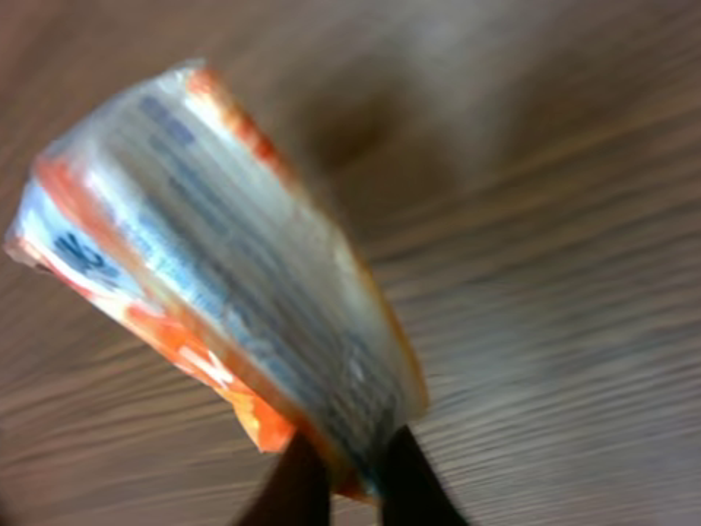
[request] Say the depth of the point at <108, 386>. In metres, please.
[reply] About 0.237 metres from the camera.
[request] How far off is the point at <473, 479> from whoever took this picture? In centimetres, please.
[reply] I'd estimate 19.8 centimetres.
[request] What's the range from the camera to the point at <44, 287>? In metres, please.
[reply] Roughly 0.222 metres.
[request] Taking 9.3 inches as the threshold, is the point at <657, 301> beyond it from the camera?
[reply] no
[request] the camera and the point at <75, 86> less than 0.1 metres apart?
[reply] no
